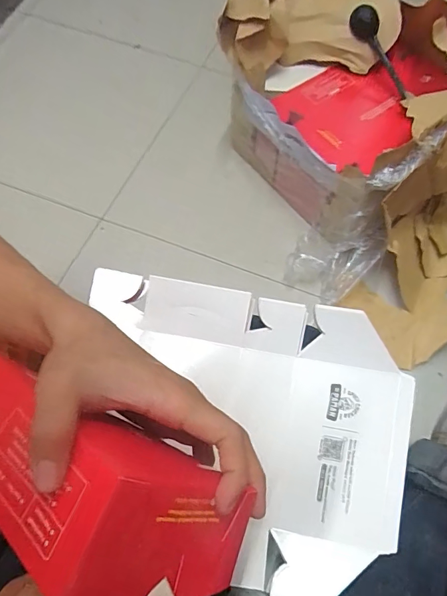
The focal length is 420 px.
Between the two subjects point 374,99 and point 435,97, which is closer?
point 435,97

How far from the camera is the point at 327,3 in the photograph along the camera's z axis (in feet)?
2.12

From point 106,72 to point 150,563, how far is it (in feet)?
2.90

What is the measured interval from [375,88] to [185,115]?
35.1 centimetres

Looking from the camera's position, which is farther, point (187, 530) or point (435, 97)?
point (435, 97)

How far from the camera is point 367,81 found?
66.1 centimetres

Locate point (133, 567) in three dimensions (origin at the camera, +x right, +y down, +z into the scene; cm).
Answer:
(-4.1, 12.7, 18.5)

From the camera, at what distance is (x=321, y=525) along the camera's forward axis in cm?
38.5

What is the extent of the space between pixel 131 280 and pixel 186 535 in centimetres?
29.3

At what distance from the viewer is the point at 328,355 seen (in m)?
0.42

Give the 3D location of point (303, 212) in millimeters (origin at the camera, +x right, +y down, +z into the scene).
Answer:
(134, -130, 680)

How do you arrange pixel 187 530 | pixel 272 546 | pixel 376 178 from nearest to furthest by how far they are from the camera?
1. pixel 187 530
2. pixel 272 546
3. pixel 376 178

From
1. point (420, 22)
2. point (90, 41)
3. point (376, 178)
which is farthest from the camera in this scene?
point (90, 41)

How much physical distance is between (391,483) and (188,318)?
265 millimetres

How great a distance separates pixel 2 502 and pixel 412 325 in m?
0.56

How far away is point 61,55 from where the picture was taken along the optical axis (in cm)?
85.9

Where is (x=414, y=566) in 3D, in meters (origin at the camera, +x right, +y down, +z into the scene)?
(0.193, 0.271, 0.377)

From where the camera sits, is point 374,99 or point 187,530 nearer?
point 187,530

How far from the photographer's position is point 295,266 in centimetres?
62.6

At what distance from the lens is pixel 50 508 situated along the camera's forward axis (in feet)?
0.62

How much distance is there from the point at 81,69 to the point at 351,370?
773mm

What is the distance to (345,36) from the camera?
648 millimetres

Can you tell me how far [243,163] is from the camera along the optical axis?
75.0 centimetres
